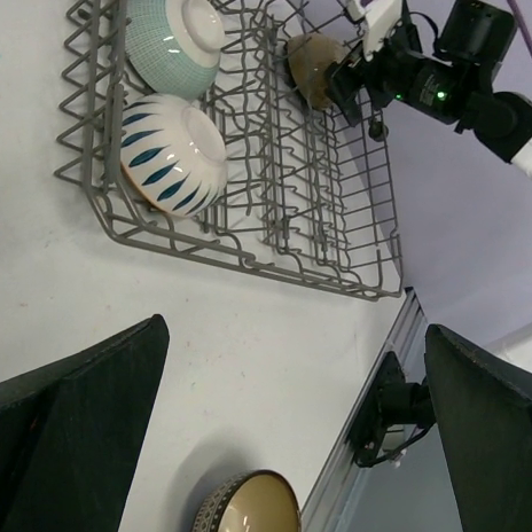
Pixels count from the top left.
If you want to line up with the pale teal bowl at [174, 37], is it a left or a right move?
Going by the photo, left.
Quick one: fingertip distance to the tan bowl at [251, 513] (inches)?
13.5 inches, roughly.
Quick check: fingertips to the pale teal bowl at [174, 37], along the approach axis, how far (inches)?
Roughly 13.4 inches.
